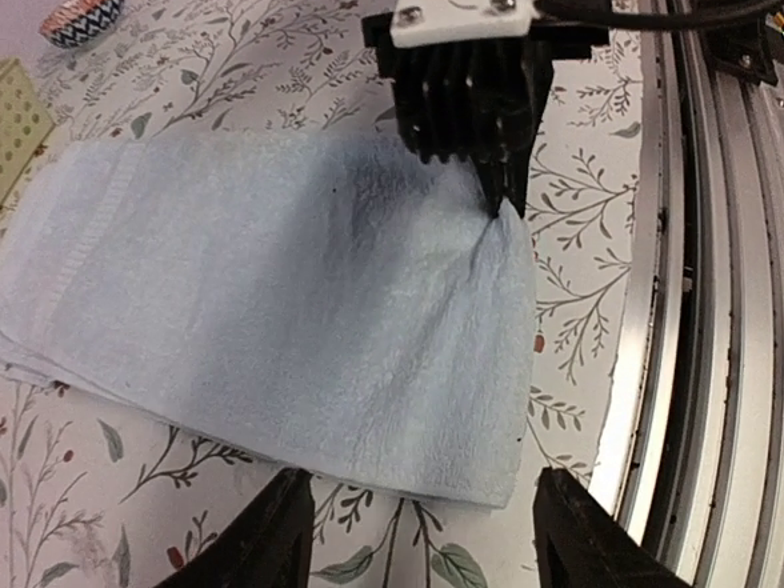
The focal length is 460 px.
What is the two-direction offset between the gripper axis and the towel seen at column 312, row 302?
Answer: left by 5.3 centimeters; down by 2.1 centimeters
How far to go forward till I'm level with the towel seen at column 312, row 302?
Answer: 12.0 centimeters
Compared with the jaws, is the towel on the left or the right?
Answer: left
